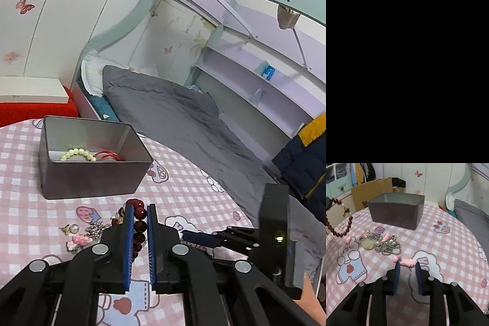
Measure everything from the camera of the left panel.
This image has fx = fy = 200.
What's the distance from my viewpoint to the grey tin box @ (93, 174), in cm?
About 23.2cm.

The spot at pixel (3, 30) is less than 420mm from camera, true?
No.

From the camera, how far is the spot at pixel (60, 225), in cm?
About 20.7cm.

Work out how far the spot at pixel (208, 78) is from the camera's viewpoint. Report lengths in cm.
About 187.7cm.

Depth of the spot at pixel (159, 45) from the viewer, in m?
About 1.487m.

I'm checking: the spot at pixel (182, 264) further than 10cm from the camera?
No.

